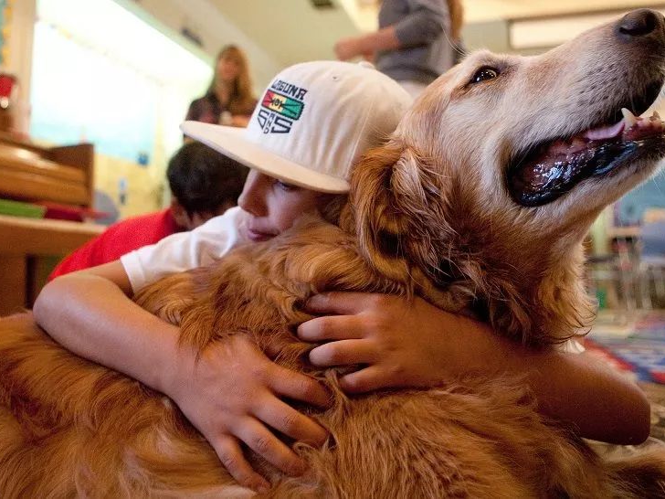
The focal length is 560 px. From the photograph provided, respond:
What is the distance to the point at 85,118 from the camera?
4.18 m

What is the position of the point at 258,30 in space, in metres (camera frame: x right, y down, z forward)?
(-0.81, -2.38, 6.16)

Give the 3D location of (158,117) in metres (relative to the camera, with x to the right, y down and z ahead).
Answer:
(-1.58, -1.20, 5.15)

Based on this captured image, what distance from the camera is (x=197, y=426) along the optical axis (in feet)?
2.42

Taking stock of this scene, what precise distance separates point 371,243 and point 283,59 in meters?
6.76

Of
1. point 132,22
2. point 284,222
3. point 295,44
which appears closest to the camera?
point 284,222

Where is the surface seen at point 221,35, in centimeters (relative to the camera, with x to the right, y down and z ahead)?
(-112, -217, 573)

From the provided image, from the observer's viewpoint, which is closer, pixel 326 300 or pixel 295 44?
pixel 326 300

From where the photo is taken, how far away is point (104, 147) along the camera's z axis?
4.41 m

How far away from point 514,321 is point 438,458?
29 cm

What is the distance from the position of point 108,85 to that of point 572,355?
440 cm

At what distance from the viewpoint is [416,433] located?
0.65 meters

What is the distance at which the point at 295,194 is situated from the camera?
40.2 inches

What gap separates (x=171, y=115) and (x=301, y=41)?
2.02m

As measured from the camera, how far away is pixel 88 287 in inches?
36.1

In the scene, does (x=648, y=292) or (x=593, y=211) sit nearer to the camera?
(x=593, y=211)

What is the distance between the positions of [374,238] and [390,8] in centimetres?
172

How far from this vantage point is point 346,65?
3.66 feet

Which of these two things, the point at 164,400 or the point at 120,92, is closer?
the point at 164,400

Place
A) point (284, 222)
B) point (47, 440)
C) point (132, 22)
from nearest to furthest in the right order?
point (47, 440), point (284, 222), point (132, 22)

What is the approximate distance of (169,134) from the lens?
209 inches

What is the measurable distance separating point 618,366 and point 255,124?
7.97 ft

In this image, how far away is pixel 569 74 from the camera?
817 millimetres
